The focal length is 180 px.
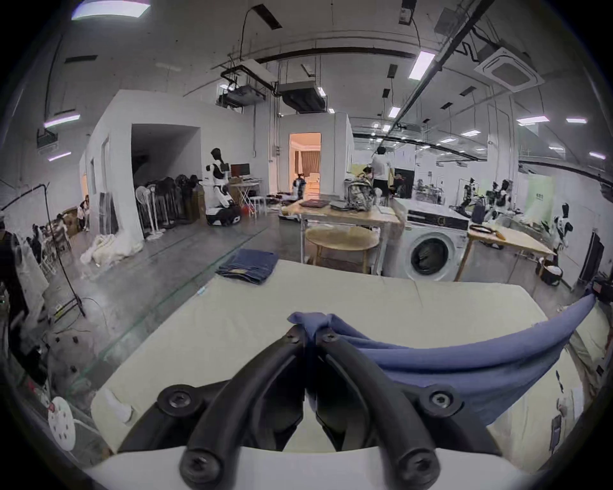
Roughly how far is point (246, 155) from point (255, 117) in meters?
1.370

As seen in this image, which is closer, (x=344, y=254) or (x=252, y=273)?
(x=252, y=273)

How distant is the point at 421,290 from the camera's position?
78.0cm

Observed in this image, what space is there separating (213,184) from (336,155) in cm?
419.4

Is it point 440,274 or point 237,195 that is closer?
point 440,274

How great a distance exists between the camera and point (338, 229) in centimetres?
199.2

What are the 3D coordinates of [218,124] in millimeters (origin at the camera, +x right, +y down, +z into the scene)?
(-2476, -3401, 4010)

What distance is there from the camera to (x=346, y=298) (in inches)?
29.48

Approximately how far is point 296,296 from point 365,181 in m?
1.240

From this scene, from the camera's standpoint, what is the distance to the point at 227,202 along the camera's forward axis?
336.0 centimetres

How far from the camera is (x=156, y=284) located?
162.5 cm

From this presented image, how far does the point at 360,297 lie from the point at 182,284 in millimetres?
1865

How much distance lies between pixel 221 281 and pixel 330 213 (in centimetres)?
99.6

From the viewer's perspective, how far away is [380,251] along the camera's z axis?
1690mm

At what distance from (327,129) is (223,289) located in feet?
20.444

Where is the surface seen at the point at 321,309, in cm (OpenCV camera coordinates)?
(5.6, 25.2, 68.3)

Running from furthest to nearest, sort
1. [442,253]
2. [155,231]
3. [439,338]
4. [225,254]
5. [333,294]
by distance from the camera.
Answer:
[155,231] > [225,254] > [442,253] > [333,294] > [439,338]

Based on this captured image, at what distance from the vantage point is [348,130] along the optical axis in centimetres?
550.9

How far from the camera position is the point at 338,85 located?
584.5cm

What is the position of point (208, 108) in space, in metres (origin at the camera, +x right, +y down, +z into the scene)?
(-2.635, -3.676, 3.487)

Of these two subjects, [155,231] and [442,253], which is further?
[155,231]

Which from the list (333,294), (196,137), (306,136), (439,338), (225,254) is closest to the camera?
(439,338)

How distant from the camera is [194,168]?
155.45 inches
